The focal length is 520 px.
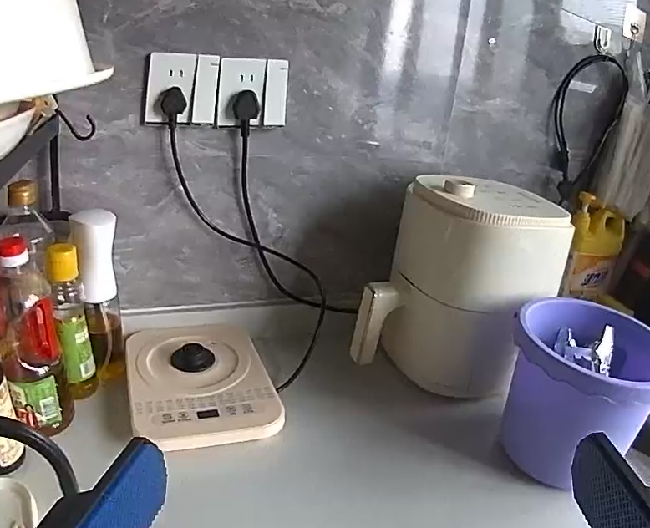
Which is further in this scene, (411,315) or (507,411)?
(411,315)

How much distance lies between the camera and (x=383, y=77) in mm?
675

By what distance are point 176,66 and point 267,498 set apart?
492 mm

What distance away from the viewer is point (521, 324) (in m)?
0.503

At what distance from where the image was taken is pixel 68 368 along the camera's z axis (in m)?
0.541

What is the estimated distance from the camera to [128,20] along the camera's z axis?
0.530 metres

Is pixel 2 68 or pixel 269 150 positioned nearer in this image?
pixel 2 68

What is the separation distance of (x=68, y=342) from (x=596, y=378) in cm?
55.7

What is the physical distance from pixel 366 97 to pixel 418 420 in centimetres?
43.1

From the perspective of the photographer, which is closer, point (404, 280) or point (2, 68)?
point (2, 68)

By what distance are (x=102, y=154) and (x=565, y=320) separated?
0.603 meters

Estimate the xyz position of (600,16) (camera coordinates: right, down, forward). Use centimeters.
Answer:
(48.0, -45.6, 74.9)

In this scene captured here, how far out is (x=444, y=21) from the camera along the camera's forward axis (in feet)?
2.190

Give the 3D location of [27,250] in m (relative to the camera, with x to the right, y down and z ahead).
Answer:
(-0.298, -0.018, 0.453)

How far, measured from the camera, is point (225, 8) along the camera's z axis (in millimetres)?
566

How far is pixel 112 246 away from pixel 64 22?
413 mm

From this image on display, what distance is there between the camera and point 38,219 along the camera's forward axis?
1.762ft

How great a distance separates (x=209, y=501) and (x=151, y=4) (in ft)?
1.804

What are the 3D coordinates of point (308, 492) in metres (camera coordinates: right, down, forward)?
(-0.019, 0.226, 0.476)

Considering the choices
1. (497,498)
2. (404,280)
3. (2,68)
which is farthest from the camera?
(404,280)

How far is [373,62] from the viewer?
0.659 meters

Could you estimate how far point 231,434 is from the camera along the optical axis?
0.512 meters

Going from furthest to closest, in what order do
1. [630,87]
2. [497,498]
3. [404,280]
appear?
[630,87]
[404,280]
[497,498]
